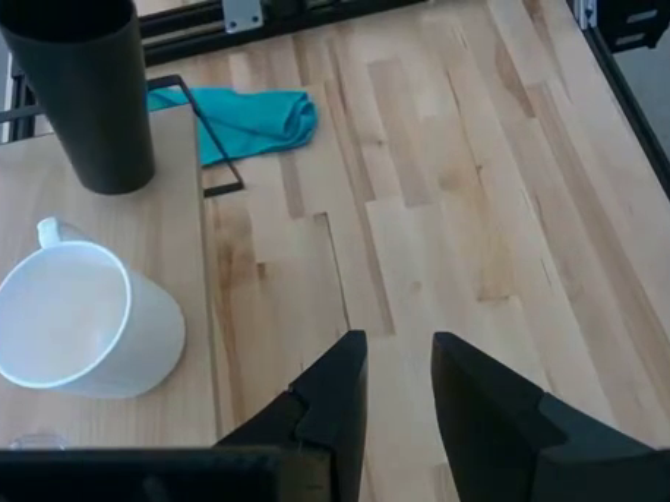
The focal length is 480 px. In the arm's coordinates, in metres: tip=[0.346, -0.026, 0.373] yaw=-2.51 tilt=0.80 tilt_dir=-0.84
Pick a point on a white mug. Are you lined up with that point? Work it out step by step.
White mug: pixel (76, 322)
Where the gripper would land if it went straight down: (411, 461)
Error right in the image ≈ -0.213 m
Error up in the image ≈ 0.073 m
Image right, in the arm's axes = (cos(yaw), sin(yaw)) = (cos(-2.51), sin(-2.51)) = (-0.807, -0.590)
Image up, in the arm's axes = (-sin(yaw), cos(yaw)) = (0.590, -0.807)
Move = error right · image right + error up · image up = -0.213 · (-0.807, -0.590) + 0.073 · (0.590, -0.807) = (0.215, 0.067) m
Goal = tip + move = (0.346, -0.026) + (0.215, 0.067) = (0.561, 0.041) m
Distance to move = √(0.215² + 0.067²) = 0.225 m
Lined up (within 0.02 m)? 0.225 ≥ 0.02, so no
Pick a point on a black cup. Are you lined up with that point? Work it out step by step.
Black cup: pixel (89, 101)
Where the gripper would land if it went straight down: (411, 461)
Error right in the image ≈ -0.191 m
Error up in the image ≈ 0.196 m
Image right, in the arm's axes = (cos(yaw), sin(yaw)) = (cos(-2.51), sin(-2.51)) = (-0.807, -0.590)
Image up, in the arm's axes = (-sin(yaw), cos(yaw)) = (0.590, -0.807)
Move = error right · image right + error up · image up = -0.191 · (-0.807, -0.590) + 0.196 · (0.590, -0.807) = (0.270, -0.045) m
Goal = tip + move = (0.346, -0.026) + (0.270, -0.045) = (0.616, -0.071) m
Distance to move = √(0.270² + (-0.045)²) = 0.274 m
Lined up (within 0.02 m)? 0.274 ≥ 0.02, so no
